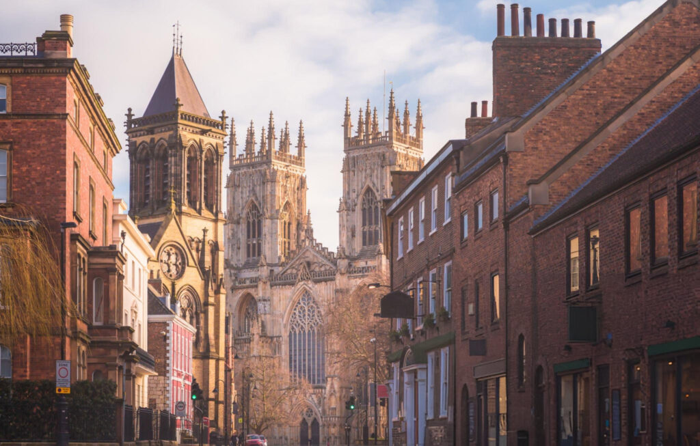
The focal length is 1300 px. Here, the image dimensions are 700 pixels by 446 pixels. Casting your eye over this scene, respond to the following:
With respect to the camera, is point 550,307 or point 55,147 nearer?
point 550,307

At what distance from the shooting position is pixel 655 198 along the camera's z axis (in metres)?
22.3

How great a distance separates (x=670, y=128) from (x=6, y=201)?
2315 centimetres

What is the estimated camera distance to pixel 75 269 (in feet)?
137

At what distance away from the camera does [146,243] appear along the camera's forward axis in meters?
64.2

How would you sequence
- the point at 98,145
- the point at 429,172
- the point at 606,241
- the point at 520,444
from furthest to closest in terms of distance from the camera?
the point at 98,145, the point at 429,172, the point at 520,444, the point at 606,241

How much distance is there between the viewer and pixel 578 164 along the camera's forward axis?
2972cm

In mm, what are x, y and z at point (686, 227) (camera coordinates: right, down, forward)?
(5437, 66, 20984)

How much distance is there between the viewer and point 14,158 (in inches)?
1626

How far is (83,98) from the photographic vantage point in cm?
4428

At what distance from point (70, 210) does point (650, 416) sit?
24.3m

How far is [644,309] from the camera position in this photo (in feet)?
74.3

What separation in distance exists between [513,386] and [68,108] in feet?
59.6

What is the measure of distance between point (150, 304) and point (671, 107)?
181ft

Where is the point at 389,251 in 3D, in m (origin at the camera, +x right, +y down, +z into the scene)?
(1.58, 1.13, 51.31)

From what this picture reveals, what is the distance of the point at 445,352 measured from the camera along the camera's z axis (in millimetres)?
38812

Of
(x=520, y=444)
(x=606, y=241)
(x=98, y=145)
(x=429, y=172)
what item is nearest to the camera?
(x=606, y=241)

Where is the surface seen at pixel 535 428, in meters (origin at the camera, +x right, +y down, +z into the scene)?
(4.17, 4.62, 29.20)

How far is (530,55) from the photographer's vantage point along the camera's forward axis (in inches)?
1464

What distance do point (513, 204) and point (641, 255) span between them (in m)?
8.98

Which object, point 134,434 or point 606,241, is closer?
point 606,241

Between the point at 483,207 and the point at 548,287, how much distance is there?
6222 millimetres
